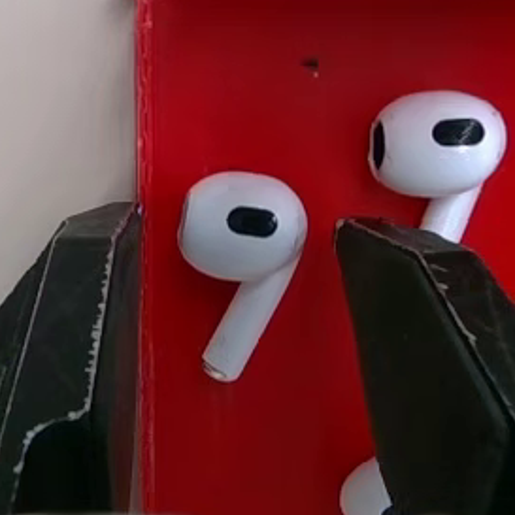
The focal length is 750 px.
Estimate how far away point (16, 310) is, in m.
0.076
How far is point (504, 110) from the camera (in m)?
0.112
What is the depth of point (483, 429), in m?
0.065
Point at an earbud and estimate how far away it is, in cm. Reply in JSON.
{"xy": [242, 232], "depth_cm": 9.9}
